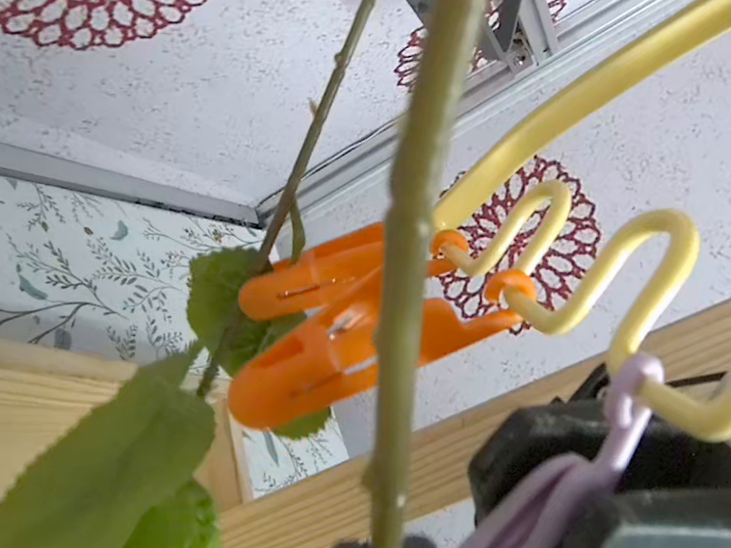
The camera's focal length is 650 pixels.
Between the spot at (197, 83) and the spot at (69, 240), how far is it in millimeters? 169
What's the camera depth reading for the spot at (65, 214) in millimeters? 537
Let me know the depth of the spot at (623, 196). Report lengths in millimeters. 731
Report the point-to-point distance between the spot at (540, 525) and the spot at (76, 172). Report lengths in millimeters. 539
distance from the spot at (623, 196) to the spot at (493, 33) in millimeters? 340
I'd like the distance from the camera to the spot at (197, 83). Report lengths in millimeters. 586
